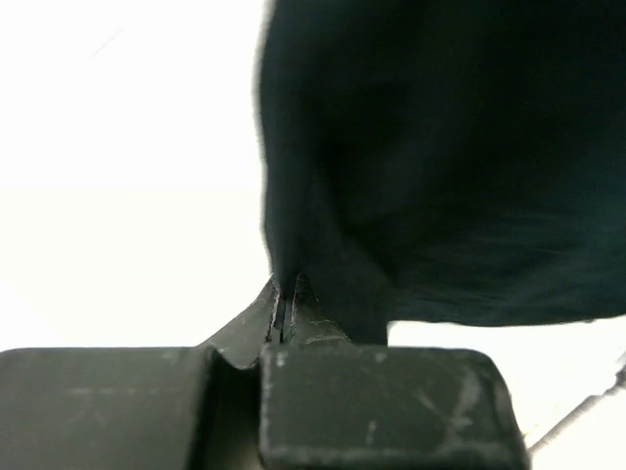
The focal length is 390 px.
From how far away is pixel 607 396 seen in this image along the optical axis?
0.323 metres

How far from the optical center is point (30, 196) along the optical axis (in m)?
0.540

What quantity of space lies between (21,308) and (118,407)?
1.916ft

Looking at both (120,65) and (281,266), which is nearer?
(281,266)

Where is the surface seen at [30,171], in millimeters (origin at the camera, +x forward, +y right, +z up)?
(553, -400, 97)

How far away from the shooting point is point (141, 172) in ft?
1.655

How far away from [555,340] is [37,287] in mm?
594

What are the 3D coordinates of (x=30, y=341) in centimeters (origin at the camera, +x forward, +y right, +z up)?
(47.4, -34.3, -12.8)

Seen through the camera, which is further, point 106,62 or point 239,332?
point 106,62

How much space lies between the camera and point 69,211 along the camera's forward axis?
51.6 centimetres

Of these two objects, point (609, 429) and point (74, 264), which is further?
point (74, 264)

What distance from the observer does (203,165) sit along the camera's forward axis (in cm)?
48.4

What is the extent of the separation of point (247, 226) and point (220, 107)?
161 millimetres

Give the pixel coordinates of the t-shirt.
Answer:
(440, 147)

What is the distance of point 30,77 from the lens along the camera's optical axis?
57.0 centimetres

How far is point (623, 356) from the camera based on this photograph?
328 mm

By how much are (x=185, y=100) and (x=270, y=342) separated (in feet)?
1.673

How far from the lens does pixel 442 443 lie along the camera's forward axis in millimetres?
30
